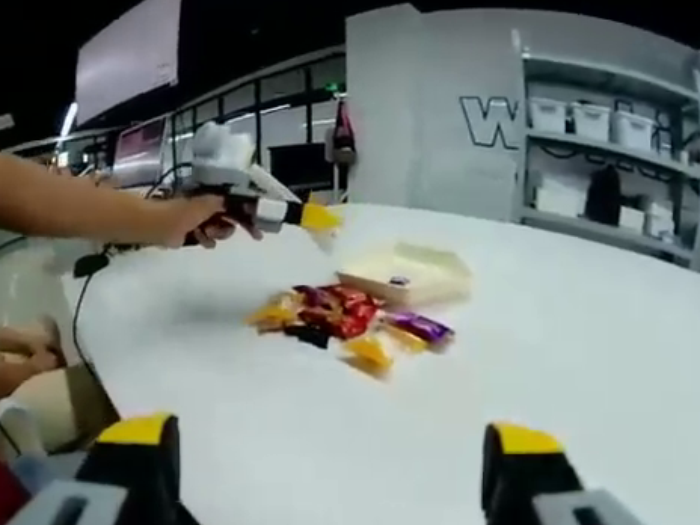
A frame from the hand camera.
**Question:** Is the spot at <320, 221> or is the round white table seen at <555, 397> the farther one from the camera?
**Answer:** The spot at <320, 221>.

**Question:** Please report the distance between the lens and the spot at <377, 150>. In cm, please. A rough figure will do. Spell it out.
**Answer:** Two hundred sixty-six centimetres.

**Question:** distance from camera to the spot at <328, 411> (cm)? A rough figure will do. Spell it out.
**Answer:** Twenty-two centimetres.

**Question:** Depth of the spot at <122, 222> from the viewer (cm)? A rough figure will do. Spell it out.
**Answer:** Twenty-eight centimetres.

